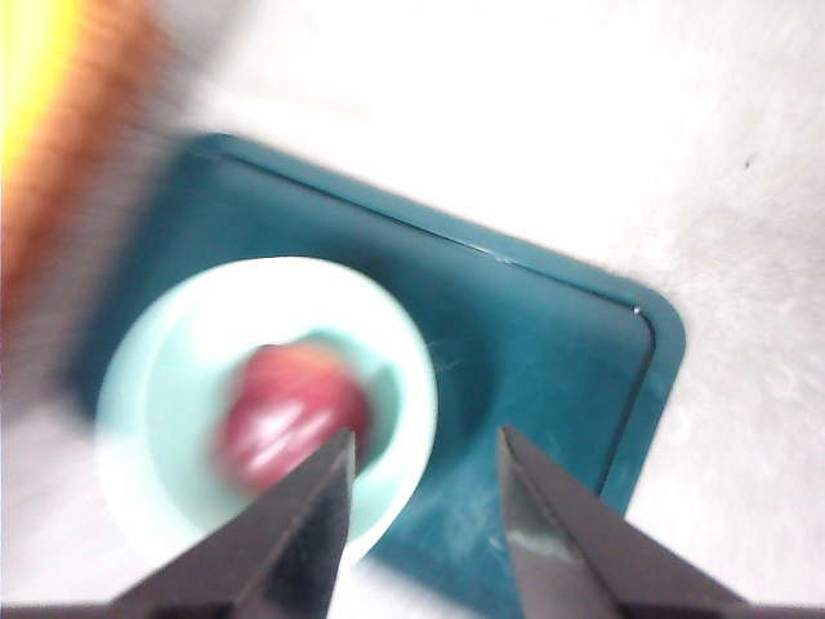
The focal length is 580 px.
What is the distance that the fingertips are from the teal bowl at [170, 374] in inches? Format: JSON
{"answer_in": 6.1}
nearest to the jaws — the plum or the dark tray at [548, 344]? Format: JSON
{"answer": "plum"}
